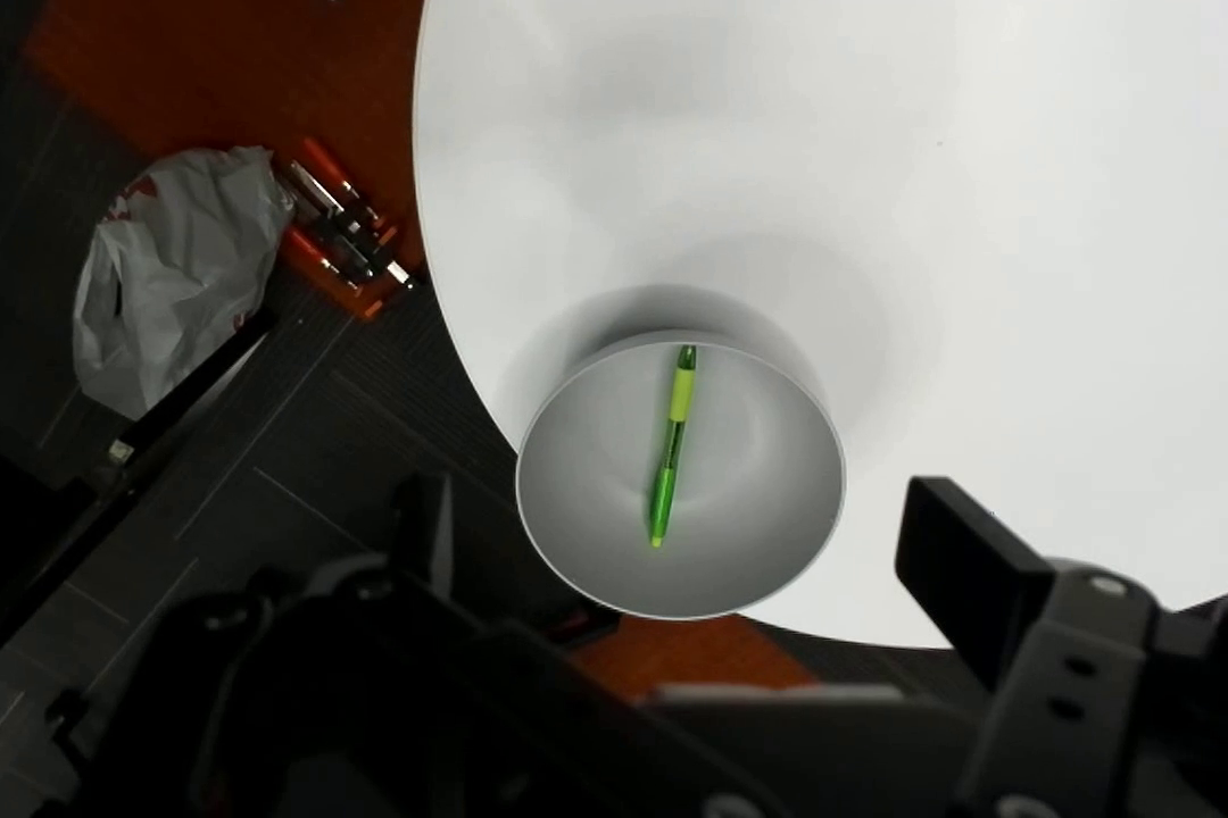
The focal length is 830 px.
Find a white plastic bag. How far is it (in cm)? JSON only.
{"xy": [188, 231], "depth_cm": 103.5}
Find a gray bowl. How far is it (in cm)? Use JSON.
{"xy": [760, 475], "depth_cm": 49.6}
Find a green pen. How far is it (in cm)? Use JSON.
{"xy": [663, 490], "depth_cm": 49.7}
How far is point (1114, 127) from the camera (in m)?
0.400
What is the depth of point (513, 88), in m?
0.421
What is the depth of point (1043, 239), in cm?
42.9
